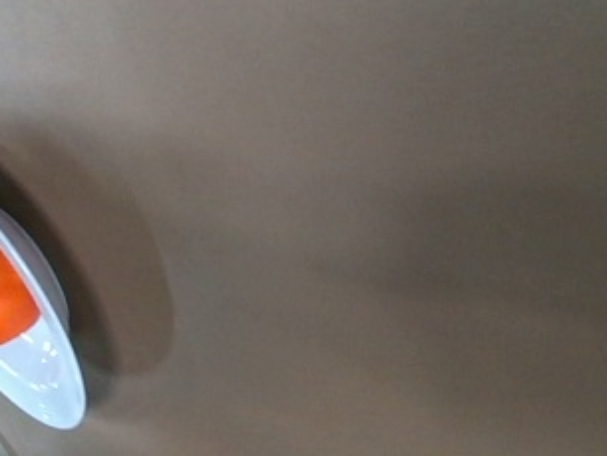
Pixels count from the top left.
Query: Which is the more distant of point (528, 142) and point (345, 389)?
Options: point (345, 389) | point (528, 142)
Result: point (345, 389)
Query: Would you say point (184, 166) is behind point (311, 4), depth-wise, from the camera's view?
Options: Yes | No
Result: Yes
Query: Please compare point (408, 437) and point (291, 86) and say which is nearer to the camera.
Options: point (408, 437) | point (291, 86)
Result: point (291, 86)
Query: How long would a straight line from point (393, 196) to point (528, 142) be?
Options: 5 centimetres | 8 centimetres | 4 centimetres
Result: 5 centimetres
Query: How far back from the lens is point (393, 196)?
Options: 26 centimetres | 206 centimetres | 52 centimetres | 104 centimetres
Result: 26 centimetres
